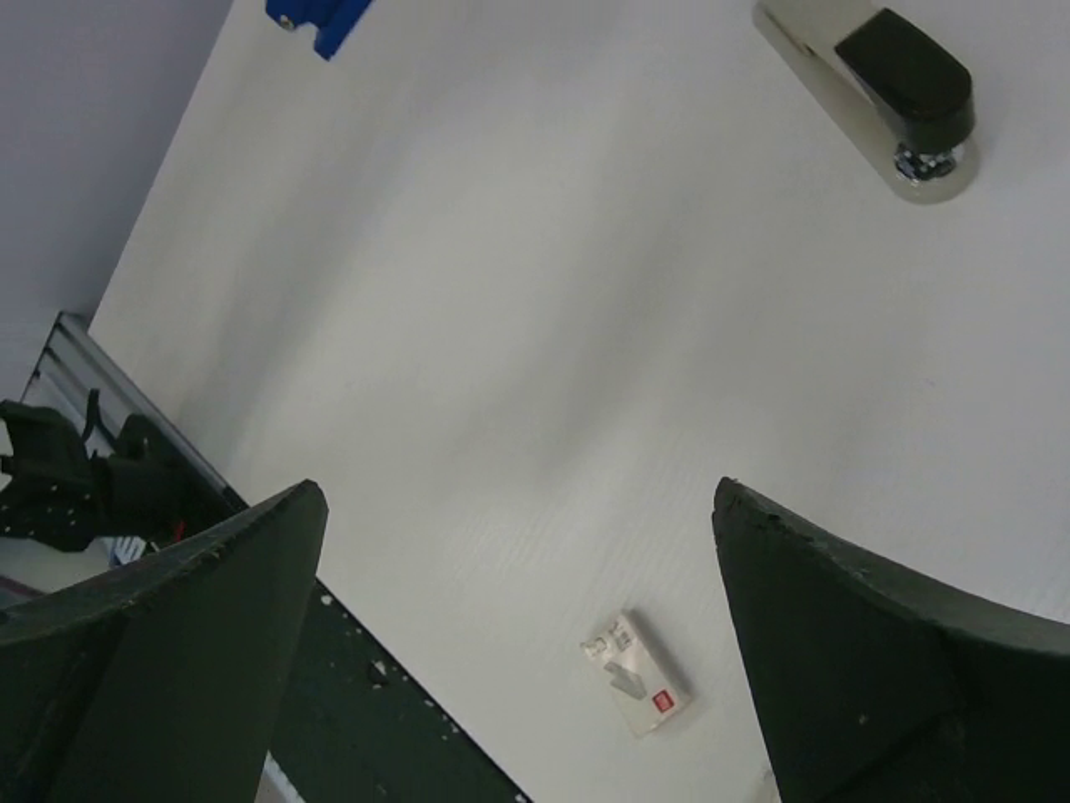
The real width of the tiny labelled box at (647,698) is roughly 2.7 centimetres.
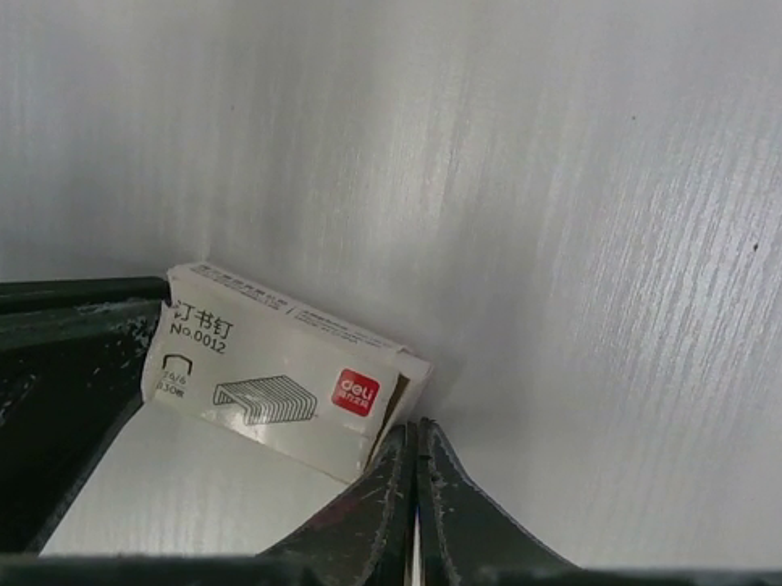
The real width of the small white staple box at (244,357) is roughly 3.1 centimetres.
